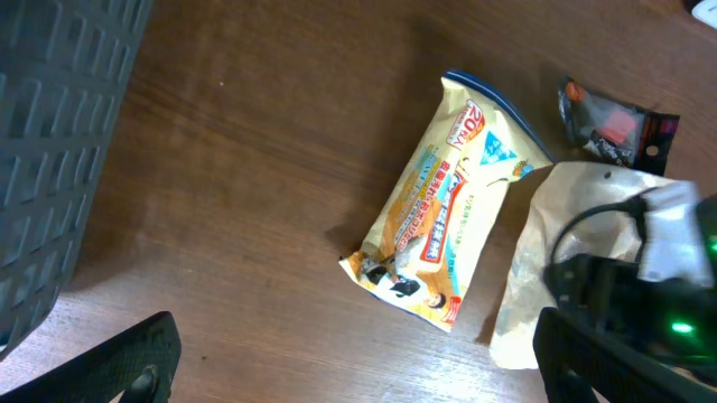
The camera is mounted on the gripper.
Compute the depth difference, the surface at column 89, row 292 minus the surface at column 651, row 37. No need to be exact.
Roughly -5 cm.

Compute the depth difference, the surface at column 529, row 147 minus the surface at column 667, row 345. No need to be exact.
Roughly 7 cm.

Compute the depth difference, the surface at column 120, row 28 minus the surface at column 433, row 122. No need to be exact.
Roughly -9 cm.

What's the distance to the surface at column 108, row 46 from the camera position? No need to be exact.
Roughly 22 cm.

